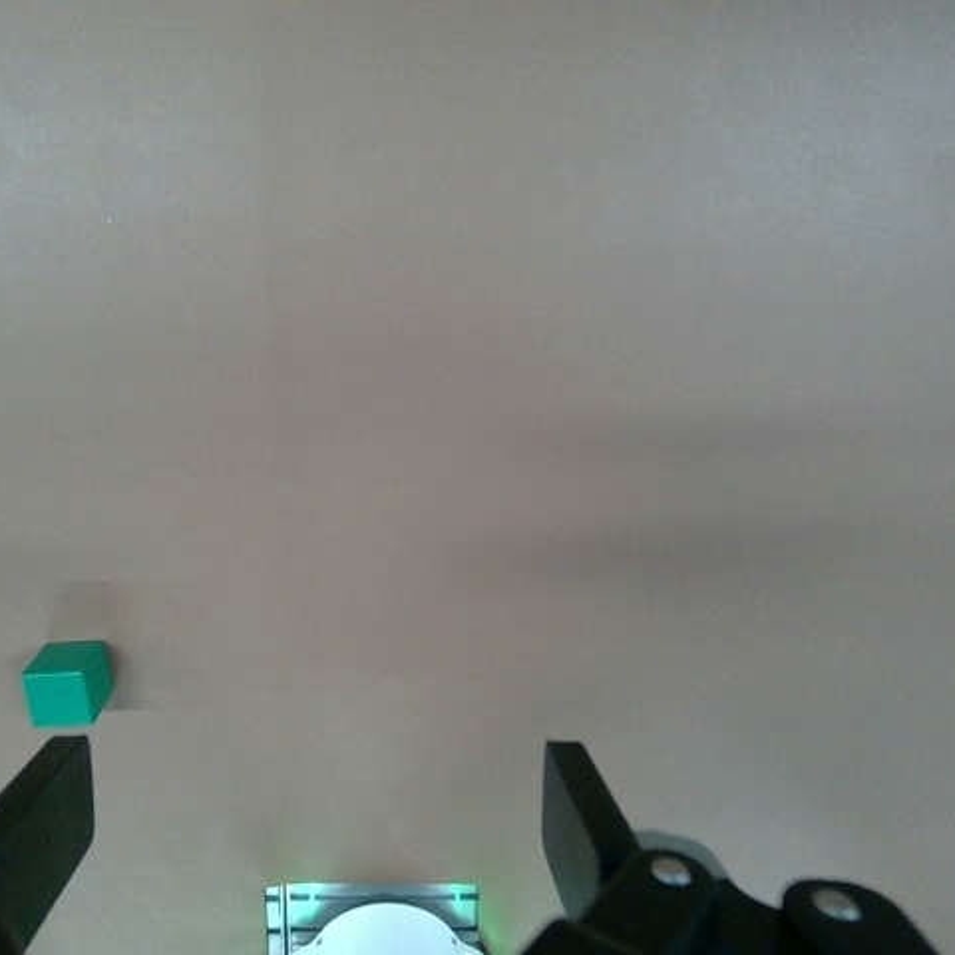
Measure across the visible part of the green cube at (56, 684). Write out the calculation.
Real size ≈ 6.6 cm
Edges: (25, 686), (112, 681)
Apparent size = sqrt((112 - 25)^2 + (686 - 681)^2) = 87 px
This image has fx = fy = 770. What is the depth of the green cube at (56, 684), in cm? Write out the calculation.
Depth = focal length * real size / apparent size = 770 * 6.6 / 87 = 58.4 cm
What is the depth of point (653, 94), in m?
0.520
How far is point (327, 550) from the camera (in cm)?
61.3
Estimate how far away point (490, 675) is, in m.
0.649
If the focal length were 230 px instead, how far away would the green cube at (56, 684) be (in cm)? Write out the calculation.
Depth = focal length * real size / apparent size = 230 * 6.6 / 87 = 17.4 cm
